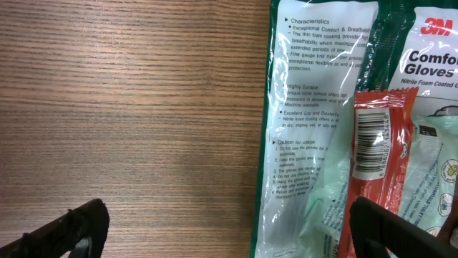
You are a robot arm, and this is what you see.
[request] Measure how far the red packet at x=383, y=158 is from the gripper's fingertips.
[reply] About 73 millimeters.
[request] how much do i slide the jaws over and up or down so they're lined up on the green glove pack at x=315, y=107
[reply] Right by 51 millimeters / up by 24 millimeters.
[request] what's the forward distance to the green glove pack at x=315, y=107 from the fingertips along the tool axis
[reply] About 56 millimeters.
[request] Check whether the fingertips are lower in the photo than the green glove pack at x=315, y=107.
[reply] Yes.
